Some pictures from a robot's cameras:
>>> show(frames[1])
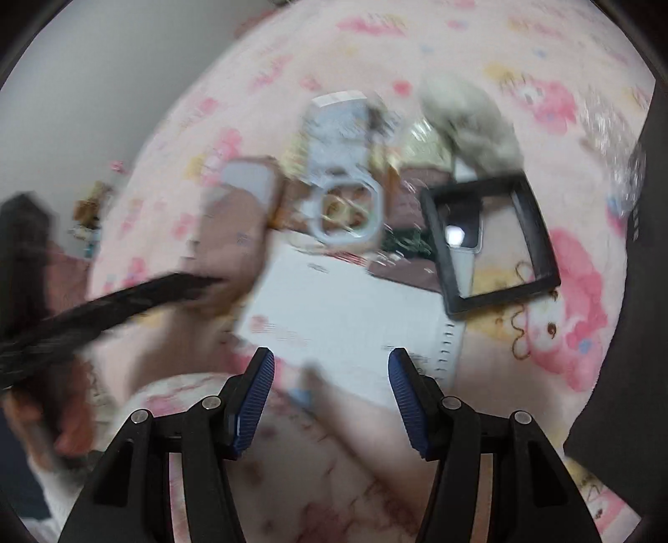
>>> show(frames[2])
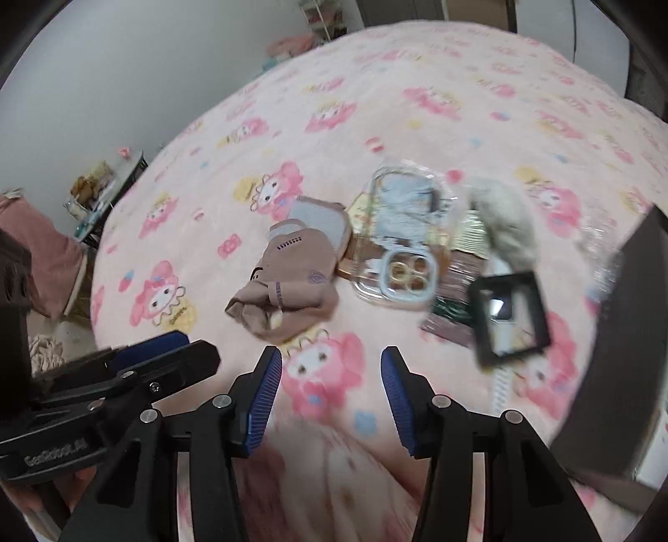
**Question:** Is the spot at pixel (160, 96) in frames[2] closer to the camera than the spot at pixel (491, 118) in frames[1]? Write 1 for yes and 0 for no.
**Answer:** 0

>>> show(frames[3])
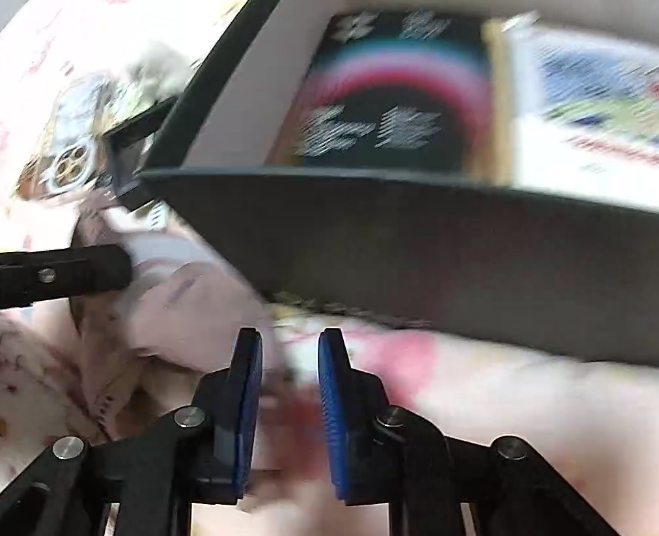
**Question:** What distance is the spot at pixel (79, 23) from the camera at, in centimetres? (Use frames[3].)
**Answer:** 36 cm

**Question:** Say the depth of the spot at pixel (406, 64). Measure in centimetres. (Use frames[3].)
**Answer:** 17 cm

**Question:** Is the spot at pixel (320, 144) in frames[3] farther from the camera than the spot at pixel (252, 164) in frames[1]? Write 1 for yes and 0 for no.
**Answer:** 0

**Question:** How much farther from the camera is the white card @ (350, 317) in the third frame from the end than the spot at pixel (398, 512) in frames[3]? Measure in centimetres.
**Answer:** 9 cm

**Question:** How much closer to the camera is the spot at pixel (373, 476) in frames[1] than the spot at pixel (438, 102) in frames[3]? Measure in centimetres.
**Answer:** 4 cm

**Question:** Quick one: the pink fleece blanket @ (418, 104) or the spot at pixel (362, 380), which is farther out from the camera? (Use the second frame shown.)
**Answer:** The pink fleece blanket @ (418, 104)

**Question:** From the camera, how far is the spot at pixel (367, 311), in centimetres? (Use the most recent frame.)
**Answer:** 15 cm

